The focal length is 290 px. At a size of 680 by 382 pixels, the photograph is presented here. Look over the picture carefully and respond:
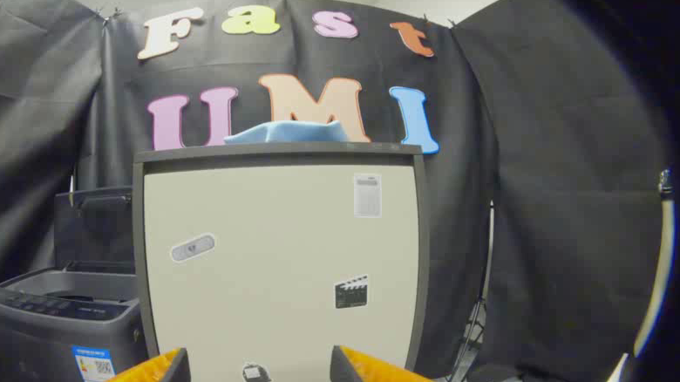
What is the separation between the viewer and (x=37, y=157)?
0.455m

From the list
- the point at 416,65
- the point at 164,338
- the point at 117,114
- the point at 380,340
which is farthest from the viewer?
the point at 416,65

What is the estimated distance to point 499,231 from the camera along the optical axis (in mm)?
1077

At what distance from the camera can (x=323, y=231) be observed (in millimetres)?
294

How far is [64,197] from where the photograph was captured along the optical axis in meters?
0.458

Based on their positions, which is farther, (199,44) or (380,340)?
(199,44)

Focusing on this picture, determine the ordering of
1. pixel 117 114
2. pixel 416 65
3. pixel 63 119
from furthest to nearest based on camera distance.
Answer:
pixel 416 65, pixel 117 114, pixel 63 119

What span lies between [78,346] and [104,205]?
0.406 metres

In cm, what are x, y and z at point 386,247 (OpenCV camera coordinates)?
(5.4, 6.9, 31.2)

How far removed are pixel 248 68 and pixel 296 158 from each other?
2.434ft

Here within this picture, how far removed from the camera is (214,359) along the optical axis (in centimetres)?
23.0

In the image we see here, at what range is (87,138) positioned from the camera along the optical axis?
0.658m

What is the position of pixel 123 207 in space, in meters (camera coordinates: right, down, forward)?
(-0.478, 0.024, 0.507)

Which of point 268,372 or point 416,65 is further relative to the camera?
point 416,65

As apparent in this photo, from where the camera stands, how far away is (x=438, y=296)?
3.095 feet

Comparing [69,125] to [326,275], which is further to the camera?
[69,125]

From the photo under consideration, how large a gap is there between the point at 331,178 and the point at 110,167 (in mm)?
805

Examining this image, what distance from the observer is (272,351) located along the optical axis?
251 mm

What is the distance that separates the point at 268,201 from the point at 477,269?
100.8 centimetres

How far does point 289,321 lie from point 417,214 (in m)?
0.202

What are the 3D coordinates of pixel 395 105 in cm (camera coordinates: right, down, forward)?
(21.1, -35.0, 97.1)

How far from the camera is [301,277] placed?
0.908ft

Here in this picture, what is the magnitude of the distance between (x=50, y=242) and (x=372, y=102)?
1.151 meters
